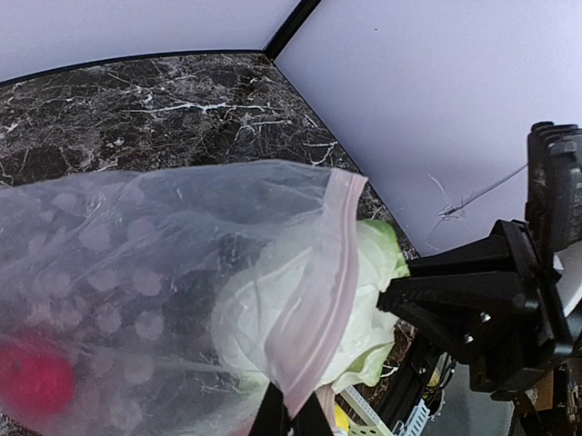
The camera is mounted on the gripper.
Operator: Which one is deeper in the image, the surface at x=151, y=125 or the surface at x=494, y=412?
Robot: the surface at x=494, y=412
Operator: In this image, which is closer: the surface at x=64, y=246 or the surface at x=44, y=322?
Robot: the surface at x=44, y=322
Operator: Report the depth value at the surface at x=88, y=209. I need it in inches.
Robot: around 11.1 in
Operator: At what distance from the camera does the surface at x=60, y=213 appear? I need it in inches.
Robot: around 10.3 in
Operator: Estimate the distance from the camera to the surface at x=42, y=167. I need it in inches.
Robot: around 11.7 in
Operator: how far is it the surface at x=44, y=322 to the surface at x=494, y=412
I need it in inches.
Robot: around 37.3 in
